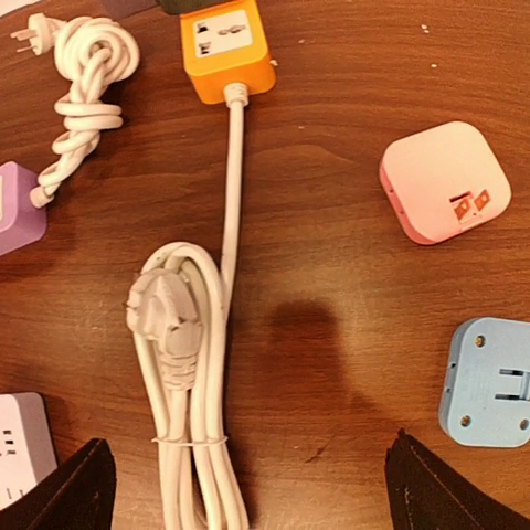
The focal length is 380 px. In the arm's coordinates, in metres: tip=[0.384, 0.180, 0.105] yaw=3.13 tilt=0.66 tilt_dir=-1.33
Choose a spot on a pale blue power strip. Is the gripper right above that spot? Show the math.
Pale blue power strip: at (496, 372)
Where the gripper would land: (286, 407)
Gap right in the picture ≈ 0.108 m
Gap up in the picture ≈ 0.010 m
Picture right, in the arm's axes = (cos(yaw), sin(yaw)) = (cos(3.13), sin(3.13)) = (-1.000, 0.012)
Picture up, in the arm's axes = (-sin(yaw), cos(yaw)) = (-0.012, -1.000)
Move = gap right * picture right + gap up * picture up = 0.108 * (-1.000, 0.012) + 0.010 * (-0.012, -1.000) = (-0.108, -0.009) m
Target = tip + move = (0.384, 0.180) + (-0.108, -0.009) = (0.276, 0.171) m
Length of the move = sqrt((-0.108)^2 + (-0.009)^2) = 0.108 m
Lined up (within 0.02 m)? 0.108 >= 0.02, so no
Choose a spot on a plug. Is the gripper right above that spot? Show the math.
Plug: at (12, 424)
Where the gripper would land: (286, 407)
Gap right in the picture ≈ -0.157 m
Gap up in the picture ≈ -0.020 m
Picture right, in the arm's axes = (cos(yaw), sin(yaw)) = (cos(3.13), sin(3.13)) = (-1.000, 0.012)
Picture up, in the arm's axes = (-sin(yaw), cos(yaw)) = (-0.012, -1.000)
Move = gap right * picture right + gap up * picture up = -0.157 * (-1.000, 0.012) + (-0.020) * (-0.012, -1.000) = (0.157, 0.018) m
Target = tip + move = (0.384, 0.180) + (0.157, 0.018) = (0.541, 0.198) m
Length of the move = sqrt(0.157^2 + 0.018^2) = 0.158 m
Lined up (within 0.02 m)? 0.158 >= 0.02, so no
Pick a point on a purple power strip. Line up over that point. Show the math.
Purple power strip: at (20, 226)
Where the gripper would land: (286, 407)
Gap right in the picture ≈ -0.158 m
Gap up in the picture ≈ 0.102 m
Picture right, in the arm's axes = (cos(yaw), sin(yaw)) = (cos(3.13), sin(3.13)) = (-1.000, 0.012)
Picture up, in the arm's axes = (-sin(yaw), cos(yaw)) = (-0.012, -1.000)
Move = gap right * picture right + gap up * picture up = -0.158 * (-1.000, 0.012) + 0.102 * (-0.012, -1.000) = (0.157, -0.104) m
Target = tip + move = (0.384, 0.180) + (0.157, -0.104) = (0.541, 0.076) m
Length of the move = sqrt(0.157^2 + (-0.104)^2) = 0.188 m
Lined up before the move (within 0.02 m)? 0.188 >= 0.02, so no
